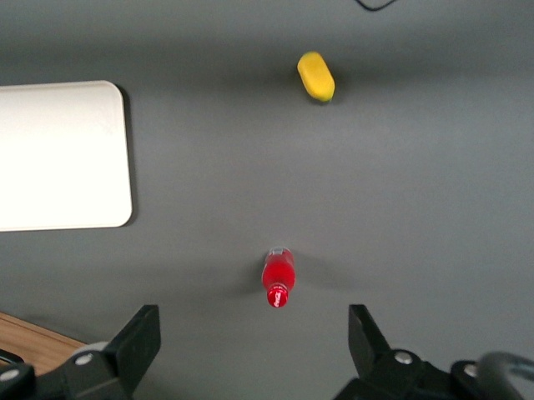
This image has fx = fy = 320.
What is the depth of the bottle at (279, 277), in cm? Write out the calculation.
Physical size ≈ 5.4 cm
Edge pixels: (262, 277), (295, 277)
Size in pixels = 295 - 262 = 33 px
Depth = focal length * physical size / size in pixels = 320 * 5.4 / 33 = 52.4 cm
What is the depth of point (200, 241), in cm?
60.6
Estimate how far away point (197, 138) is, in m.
0.589
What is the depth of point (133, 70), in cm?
58.0
